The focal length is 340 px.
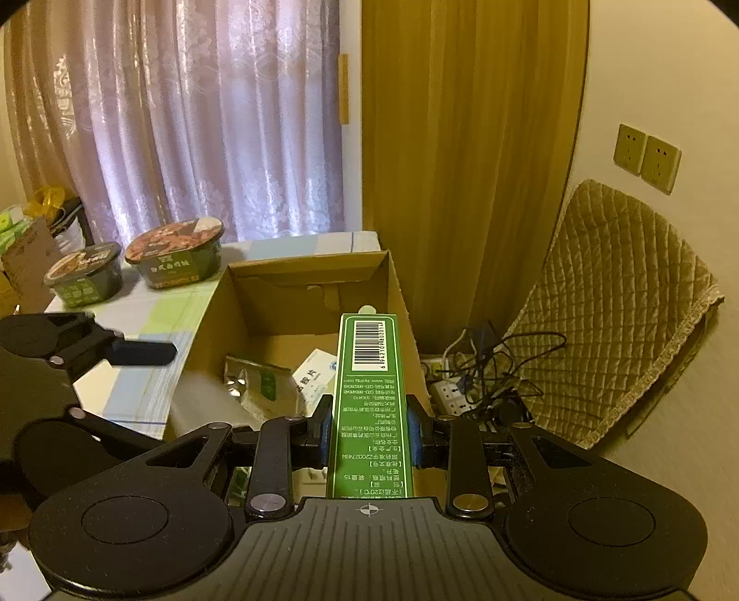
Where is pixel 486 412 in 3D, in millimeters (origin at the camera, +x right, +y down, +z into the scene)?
(267, 206, 713)

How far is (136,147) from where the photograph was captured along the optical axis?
1150 millimetres

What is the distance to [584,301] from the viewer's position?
1.997 feet

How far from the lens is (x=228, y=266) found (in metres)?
0.416

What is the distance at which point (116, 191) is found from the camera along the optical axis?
126.1cm

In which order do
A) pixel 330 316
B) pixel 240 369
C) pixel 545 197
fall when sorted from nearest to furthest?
pixel 240 369
pixel 330 316
pixel 545 197

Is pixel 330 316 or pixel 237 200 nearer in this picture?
pixel 330 316

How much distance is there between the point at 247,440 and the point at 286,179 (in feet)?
5.066

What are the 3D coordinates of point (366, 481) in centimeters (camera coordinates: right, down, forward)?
(0.0, 5.0, 9.8)

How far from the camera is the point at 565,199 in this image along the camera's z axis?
71.9 centimetres

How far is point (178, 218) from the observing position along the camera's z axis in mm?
1435

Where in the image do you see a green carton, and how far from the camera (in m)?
(369, 397), 0.126 m

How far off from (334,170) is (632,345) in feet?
4.384

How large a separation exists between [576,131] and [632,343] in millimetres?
500

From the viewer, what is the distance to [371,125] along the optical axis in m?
0.592

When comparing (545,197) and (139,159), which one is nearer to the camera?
(545,197)

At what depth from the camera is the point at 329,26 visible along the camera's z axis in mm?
993

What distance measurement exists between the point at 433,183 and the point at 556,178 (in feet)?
1.057
